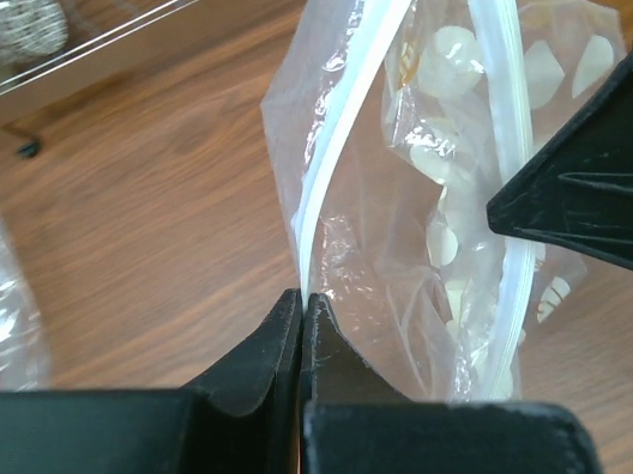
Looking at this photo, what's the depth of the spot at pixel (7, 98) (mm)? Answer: ~363 mm
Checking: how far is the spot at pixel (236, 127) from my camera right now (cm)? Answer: ~39.1 cm
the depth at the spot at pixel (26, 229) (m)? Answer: ~0.425 m
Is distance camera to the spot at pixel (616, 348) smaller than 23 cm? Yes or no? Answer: no
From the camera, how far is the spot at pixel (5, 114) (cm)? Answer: ~37.9 cm
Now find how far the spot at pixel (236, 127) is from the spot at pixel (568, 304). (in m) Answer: ~0.287 m
